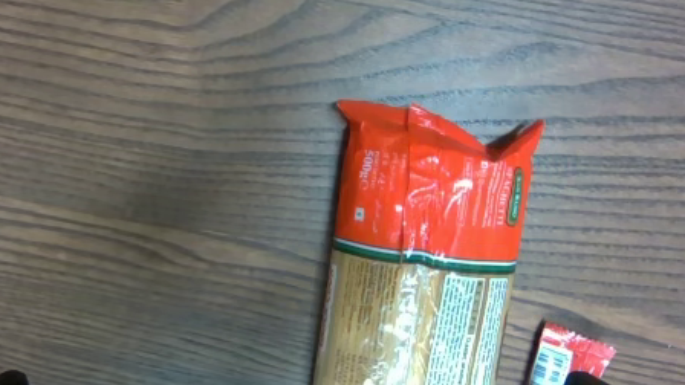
The estimated depth of point (141, 274) from the camera is 23.9 cm.
The estimated depth of point (130, 249) from the camera is 23.8 cm.
The estimated depth of point (425, 77) from the camera is 24.6 cm.
The estimated depth of point (315, 184) from the camera is 24.4 cm.
The estimated depth of point (346, 122) from the camera is 24.3 cm.
The estimated depth of point (366, 127) from the camera is 22.3 cm.
The camera sees point (624, 222) at a depth of 25.8 cm.
